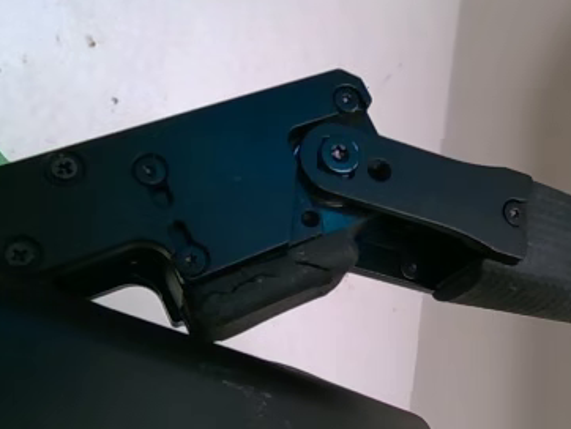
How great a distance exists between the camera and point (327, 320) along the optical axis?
19.26 inches

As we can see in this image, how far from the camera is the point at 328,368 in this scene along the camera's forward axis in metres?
0.491

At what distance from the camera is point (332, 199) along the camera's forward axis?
85mm

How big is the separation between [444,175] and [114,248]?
45 millimetres

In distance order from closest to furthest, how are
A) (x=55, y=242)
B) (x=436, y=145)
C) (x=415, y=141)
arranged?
1. (x=55, y=242)
2. (x=415, y=141)
3. (x=436, y=145)

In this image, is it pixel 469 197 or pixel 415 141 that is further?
pixel 415 141

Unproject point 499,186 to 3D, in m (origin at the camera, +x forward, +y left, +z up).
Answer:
(0.088, -0.031, 0.004)

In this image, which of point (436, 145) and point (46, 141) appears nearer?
point (46, 141)

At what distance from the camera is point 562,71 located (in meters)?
0.852

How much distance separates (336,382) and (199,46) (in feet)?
0.937

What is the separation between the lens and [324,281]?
86 millimetres

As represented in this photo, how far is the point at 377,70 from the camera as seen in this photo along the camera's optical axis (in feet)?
2.038

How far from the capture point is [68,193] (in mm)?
79

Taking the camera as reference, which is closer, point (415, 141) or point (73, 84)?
point (73, 84)

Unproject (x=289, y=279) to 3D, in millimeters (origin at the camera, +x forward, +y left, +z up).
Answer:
(84, -1, -9)

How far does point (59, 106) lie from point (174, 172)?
0.669ft

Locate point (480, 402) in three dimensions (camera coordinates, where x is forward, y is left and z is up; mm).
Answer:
(652, -215, -209)

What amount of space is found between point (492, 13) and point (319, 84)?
37.66 inches

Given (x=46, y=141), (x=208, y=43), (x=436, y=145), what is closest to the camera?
(x=46, y=141)

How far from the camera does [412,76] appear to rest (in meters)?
0.732

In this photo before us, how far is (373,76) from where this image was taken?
1.988ft

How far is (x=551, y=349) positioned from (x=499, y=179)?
0.641 m

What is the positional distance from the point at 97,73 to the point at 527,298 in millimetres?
241
